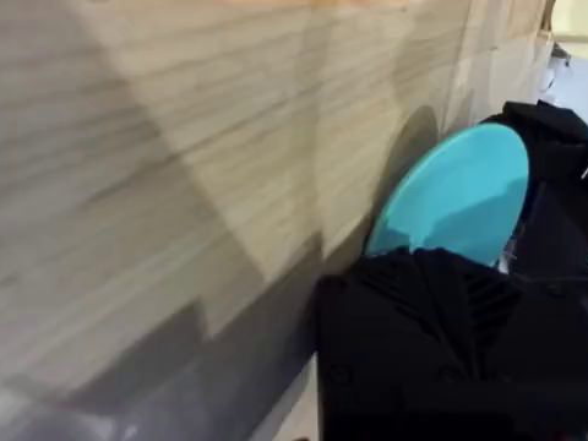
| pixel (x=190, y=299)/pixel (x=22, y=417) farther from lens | pixel (x=190, y=299) |
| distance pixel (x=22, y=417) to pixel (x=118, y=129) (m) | 0.046 |
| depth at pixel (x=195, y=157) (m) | 0.085 |
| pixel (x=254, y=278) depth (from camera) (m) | 0.117 |
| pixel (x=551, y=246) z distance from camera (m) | 2.247 |
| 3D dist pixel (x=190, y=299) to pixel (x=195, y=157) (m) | 0.031 |
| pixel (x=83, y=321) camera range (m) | 0.073 |
